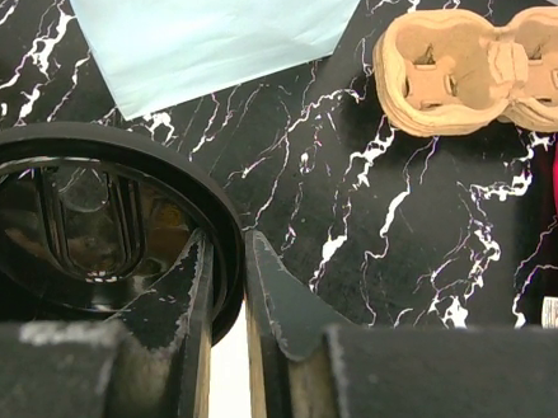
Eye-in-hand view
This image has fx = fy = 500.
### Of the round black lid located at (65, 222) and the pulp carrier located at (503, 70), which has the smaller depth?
The round black lid

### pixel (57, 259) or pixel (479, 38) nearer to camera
Pixel (57, 259)

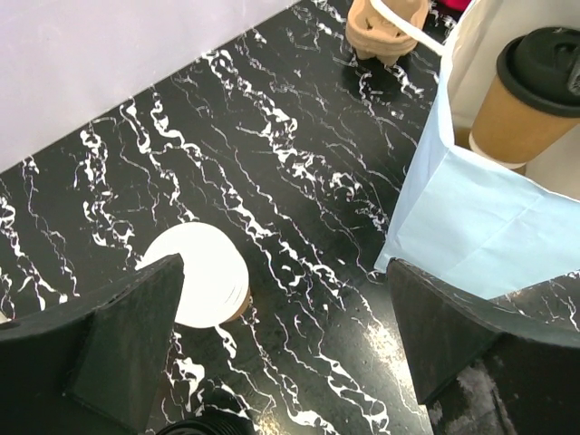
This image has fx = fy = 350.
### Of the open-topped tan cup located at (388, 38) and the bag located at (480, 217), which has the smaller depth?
The bag

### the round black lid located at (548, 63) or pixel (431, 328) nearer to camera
Pixel (431, 328)

